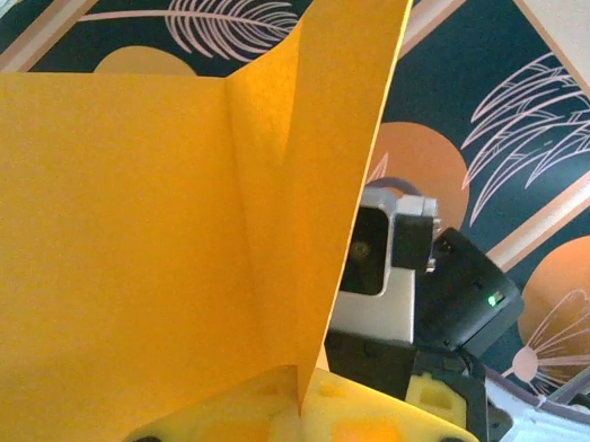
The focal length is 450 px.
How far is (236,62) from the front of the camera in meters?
0.660

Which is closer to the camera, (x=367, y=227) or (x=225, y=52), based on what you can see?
(x=367, y=227)

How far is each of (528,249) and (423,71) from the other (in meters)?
0.314

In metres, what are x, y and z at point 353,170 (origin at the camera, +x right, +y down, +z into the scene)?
(0.011, -0.009, 0.082)

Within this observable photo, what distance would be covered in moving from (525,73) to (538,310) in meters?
0.360

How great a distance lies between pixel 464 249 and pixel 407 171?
0.427 m

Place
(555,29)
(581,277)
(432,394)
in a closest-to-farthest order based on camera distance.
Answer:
(432,394)
(555,29)
(581,277)

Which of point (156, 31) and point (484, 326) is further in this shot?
point (156, 31)

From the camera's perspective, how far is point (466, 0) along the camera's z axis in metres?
0.642

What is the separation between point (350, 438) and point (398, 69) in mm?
651

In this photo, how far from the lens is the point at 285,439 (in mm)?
63

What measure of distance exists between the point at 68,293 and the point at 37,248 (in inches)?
0.64

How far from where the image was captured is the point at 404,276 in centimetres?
19.0

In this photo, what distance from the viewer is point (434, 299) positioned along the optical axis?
0.831 feet

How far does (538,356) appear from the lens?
0.705 m

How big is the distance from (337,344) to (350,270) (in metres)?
0.034

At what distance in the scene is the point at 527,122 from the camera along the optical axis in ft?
2.175

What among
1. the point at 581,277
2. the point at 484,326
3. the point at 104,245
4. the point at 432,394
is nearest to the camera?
the point at 104,245

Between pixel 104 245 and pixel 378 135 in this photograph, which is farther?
pixel 378 135

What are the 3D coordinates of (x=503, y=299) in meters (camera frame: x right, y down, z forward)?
(0.116, 0.044, 0.248)

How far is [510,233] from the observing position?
681 mm

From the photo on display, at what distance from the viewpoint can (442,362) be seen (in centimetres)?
17.9

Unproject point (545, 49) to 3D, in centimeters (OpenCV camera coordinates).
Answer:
(36.3, -24.9, 65.1)
